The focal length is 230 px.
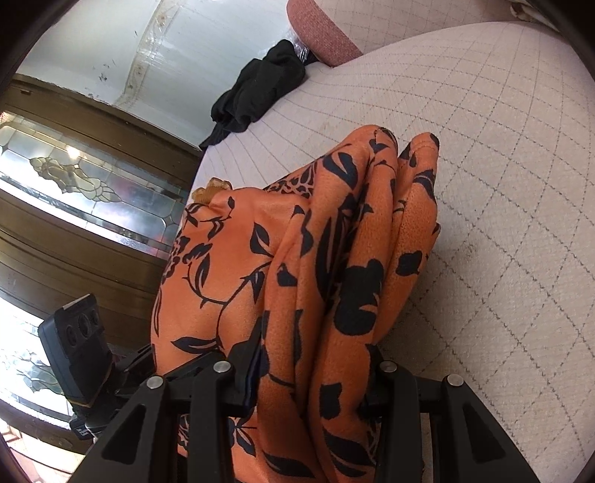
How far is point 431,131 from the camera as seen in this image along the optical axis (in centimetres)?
17.3

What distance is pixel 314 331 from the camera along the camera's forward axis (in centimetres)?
7.5

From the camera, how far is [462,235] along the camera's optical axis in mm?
128

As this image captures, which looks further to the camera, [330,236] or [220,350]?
[220,350]

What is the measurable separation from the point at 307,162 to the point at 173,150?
978 mm

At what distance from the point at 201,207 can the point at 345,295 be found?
0.214 meters

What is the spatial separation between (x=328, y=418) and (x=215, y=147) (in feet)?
2.461

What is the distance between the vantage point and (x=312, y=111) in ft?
1.114

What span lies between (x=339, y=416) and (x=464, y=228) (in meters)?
0.141

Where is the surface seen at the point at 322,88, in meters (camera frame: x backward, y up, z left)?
(-0.366, 0.295, -0.045)

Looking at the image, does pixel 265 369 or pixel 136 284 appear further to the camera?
pixel 136 284

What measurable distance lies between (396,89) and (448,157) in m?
0.144

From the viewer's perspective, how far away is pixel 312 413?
2.65 inches

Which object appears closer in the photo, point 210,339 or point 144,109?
point 210,339

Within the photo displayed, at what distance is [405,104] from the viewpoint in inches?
8.21

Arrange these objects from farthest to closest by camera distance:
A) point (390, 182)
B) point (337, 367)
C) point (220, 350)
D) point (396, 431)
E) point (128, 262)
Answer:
point (128, 262) → point (220, 350) → point (390, 182) → point (337, 367) → point (396, 431)

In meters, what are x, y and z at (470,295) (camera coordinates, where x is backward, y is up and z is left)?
(-0.112, -0.031, -0.109)

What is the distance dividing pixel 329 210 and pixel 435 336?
0.352 ft

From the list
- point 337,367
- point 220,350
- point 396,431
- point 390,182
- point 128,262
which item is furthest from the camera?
point 128,262

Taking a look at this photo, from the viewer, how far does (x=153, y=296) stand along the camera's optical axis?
0.836 meters

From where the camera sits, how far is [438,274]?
132 millimetres

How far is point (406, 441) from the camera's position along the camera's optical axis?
4.0cm

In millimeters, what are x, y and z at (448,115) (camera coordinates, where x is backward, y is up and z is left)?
(-164, 128, -146)
